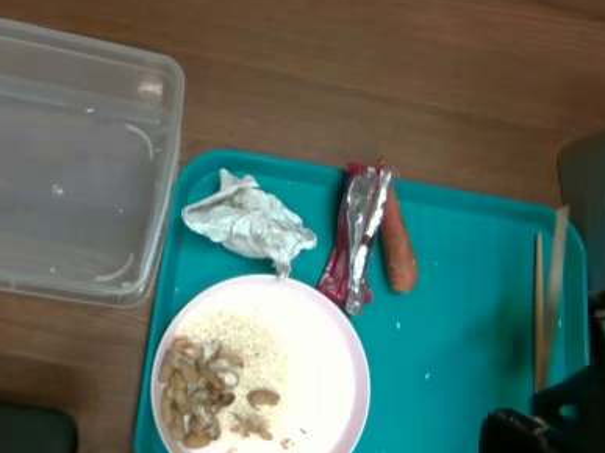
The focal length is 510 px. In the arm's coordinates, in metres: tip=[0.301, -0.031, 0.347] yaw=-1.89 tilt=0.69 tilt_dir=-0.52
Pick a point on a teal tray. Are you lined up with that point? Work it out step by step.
Teal tray: at (444, 333)
Going straight down, the gripper lands at: (169, 375)
Error right in the picture ≈ 0.256 m
Error up in the picture ≈ 0.040 m
Picture right, in the arm's axes = (cos(yaw), sin(yaw)) = (cos(-1.89), sin(-1.89)) = (-0.314, -0.949)
Picture up, in the arm's axes = (-sin(yaw), cos(yaw)) = (0.949, -0.314)
Move = error right · picture right + error up · picture up = 0.256 · (-0.314, -0.949) + 0.040 · (0.949, -0.314) = (-0.042, -0.256) m
Target = tip + move = (0.301, -0.031) + (-0.042, -0.256) = (0.259, -0.287) m
Distance to move = √((-0.042)² + (-0.256)²) = 0.259 m
Lined up (within 0.02 m)? 0.259 ≥ 0.02, so no
